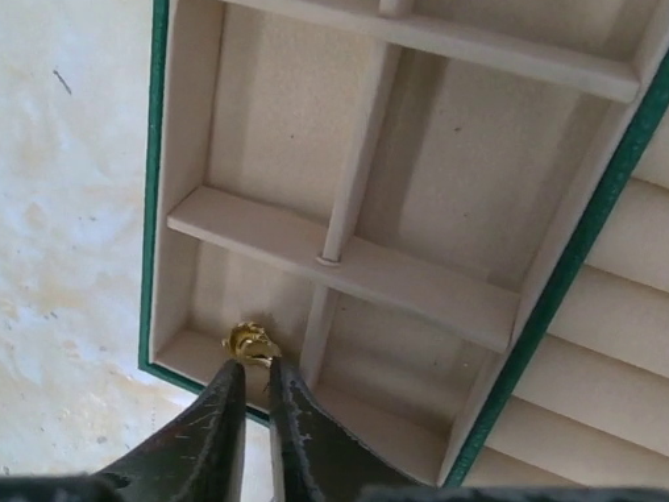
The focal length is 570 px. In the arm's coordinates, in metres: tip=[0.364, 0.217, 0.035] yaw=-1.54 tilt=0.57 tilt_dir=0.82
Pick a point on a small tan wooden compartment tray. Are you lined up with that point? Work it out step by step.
Small tan wooden compartment tray: pixel (402, 102)
Where the gripper would land: (279, 341)
Gap right in the picture ≈ 0.028 m
Gap up in the picture ≈ 0.067 m
Picture right, in the arm's axes = (cos(yaw), sin(yaw)) = (cos(-1.54), sin(-1.54)) = (0.031, -1.000)
Picture up, in the arm's axes = (-sin(yaw), cos(yaw)) = (1.000, 0.031)
Move = gap right * picture right + gap up * picture up = 0.028 * (0.031, -1.000) + 0.067 * (1.000, 0.031) = (0.068, -0.026) m
Goal = tip + move = (0.364, 0.217) + (0.068, -0.026) = (0.432, 0.191) m
Distance to move = sqrt(0.068^2 + (-0.026)^2) = 0.073 m
Lined up (within 0.02 m)? 0.073 >= 0.02, so no
